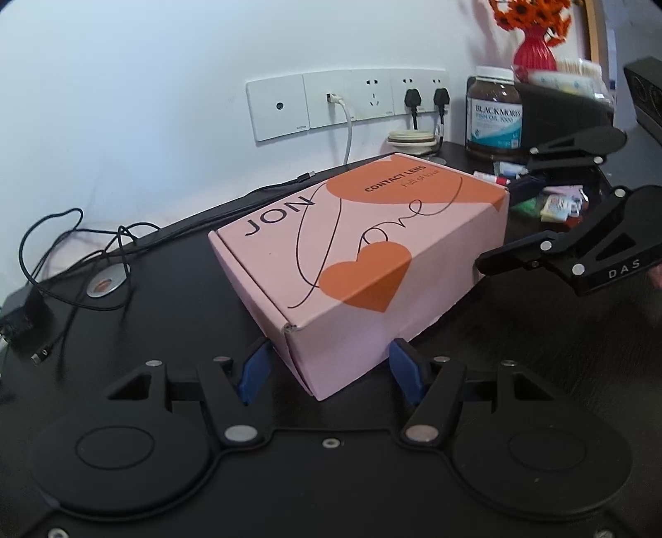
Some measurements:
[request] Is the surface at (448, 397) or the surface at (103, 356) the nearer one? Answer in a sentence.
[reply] Comparing the surface at (448, 397) with the surface at (103, 356), the nearer to the camera is the surface at (448, 397).
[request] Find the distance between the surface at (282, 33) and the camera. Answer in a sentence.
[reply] The surface at (282, 33) has a depth from the camera of 34.5 centimetres.
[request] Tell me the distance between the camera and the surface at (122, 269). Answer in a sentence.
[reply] The distance between the lens and the surface at (122, 269) is 28.5 centimetres.
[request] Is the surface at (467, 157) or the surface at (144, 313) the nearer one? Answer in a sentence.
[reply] Looking at the surface at (467, 157) and the surface at (144, 313), what sits nearer the lens is the surface at (144, 313).
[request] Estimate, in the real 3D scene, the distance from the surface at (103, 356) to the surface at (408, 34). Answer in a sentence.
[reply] The segment joining the surface at (103, 356) and the surface at (408, 34) has a length of 65.2 centimetres.
